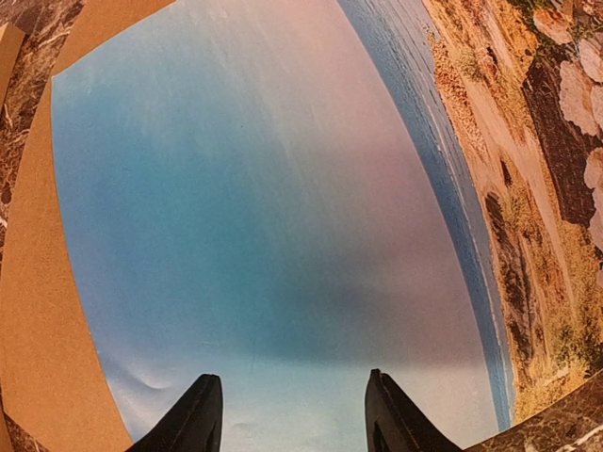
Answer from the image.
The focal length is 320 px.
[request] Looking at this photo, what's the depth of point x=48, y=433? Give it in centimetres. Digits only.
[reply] 15.5
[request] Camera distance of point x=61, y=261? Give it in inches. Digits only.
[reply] 6.3
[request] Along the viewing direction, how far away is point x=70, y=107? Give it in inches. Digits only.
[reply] 6.6
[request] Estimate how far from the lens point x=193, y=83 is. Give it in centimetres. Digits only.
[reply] 15.5
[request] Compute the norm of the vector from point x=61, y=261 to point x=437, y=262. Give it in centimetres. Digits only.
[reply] 20.4
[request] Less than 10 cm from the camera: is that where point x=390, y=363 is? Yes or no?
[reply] no
